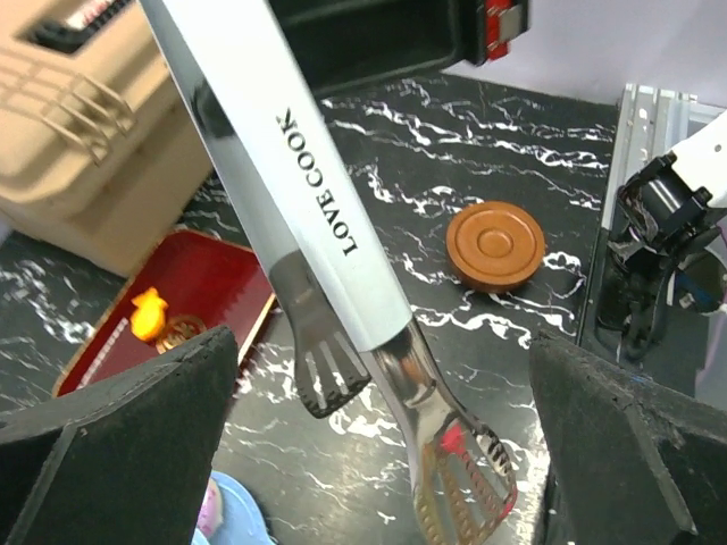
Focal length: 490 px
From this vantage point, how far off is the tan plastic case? 414 millimeters
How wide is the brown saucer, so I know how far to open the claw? 107 millimeters
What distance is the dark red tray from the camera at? 580 millimeters
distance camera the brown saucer 559 millimeters
